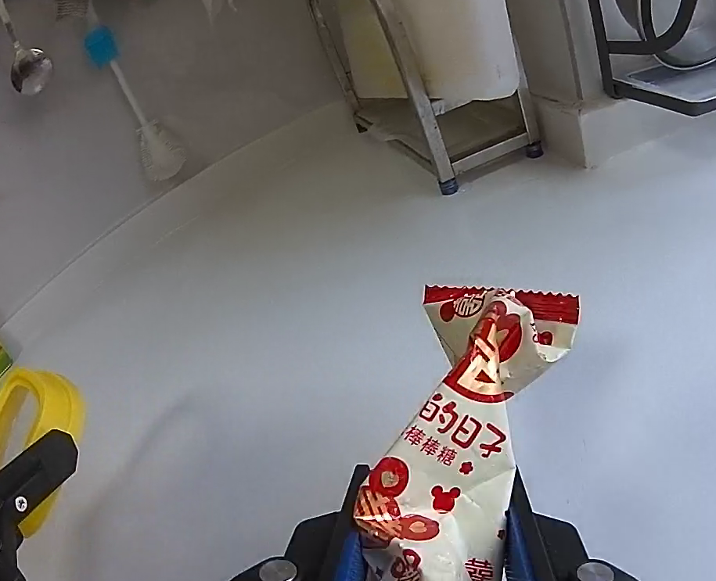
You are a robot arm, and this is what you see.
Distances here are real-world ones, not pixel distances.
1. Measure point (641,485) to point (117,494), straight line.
0.258m
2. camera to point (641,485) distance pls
0.130m
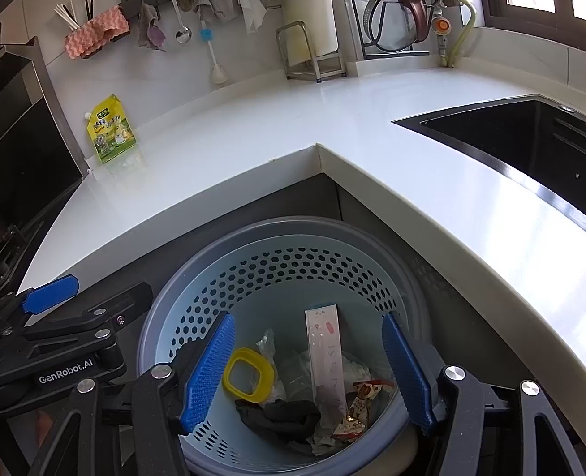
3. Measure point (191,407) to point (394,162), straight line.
0.223m
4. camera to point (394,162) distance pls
0.217m
